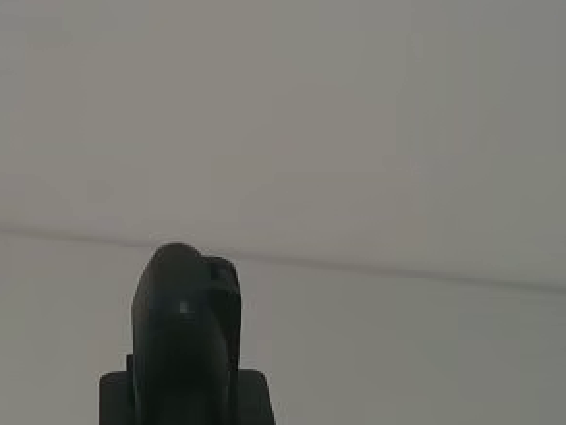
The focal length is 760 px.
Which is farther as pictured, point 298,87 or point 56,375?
point 298,87

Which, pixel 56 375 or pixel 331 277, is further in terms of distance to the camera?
pixel 331 277

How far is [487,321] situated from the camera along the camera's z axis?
1.781 feet

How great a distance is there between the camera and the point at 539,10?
537 millimetres

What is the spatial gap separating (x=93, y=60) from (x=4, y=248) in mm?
158

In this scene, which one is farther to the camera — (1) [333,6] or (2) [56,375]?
(1) [333,6]

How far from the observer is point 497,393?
18.65 inches

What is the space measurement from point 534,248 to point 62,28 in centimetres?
39.2

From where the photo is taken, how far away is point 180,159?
0.597 m

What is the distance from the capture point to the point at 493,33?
547 millimetres

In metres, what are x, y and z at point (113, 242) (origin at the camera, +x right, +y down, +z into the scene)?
(-0.143, 0.025, 0.627)

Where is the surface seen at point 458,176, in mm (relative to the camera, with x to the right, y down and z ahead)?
(127, -26, 596)

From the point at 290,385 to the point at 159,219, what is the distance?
217 millimetres

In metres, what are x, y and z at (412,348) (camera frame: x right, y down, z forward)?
(0.082, 0.089, 0.510)

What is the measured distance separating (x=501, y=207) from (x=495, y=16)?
14.3 cm

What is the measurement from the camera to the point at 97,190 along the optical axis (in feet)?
1.998

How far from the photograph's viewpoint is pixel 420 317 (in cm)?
54.6

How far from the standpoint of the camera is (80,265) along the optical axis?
1.797ft

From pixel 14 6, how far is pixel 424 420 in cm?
40.0

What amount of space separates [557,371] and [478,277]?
137mm

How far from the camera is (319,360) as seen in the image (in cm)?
48.6
